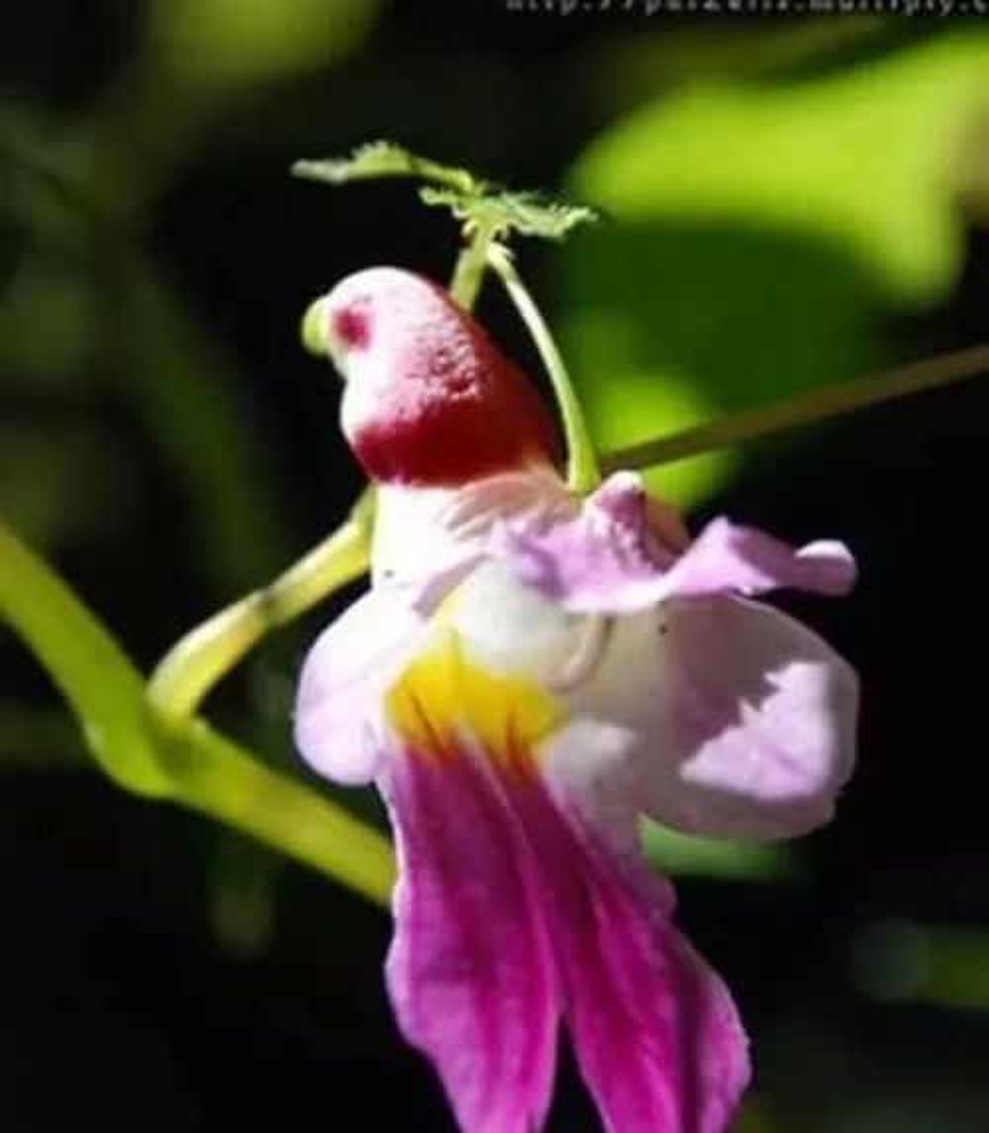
Prompt: Compute the depth of the pink petal at pixel (x=631, y=969) in camera coordinates. Use metres. Digits only.
Response: 0.265

Prompt: Tell me the distance from the viewpoint to the flower stem at pixel (x=556, y=374). Use metres. Digits only.
Response: 0.271

Prompt: How far into the scene is the thin stalk at pixel (x=295, y=582), counting from the camera? Use metres. Digits only.
Response: 0.273

Prompt: depth of the leaf at pixel (x=455, y=190)
Use metres. Digits only.
Response: 0.271

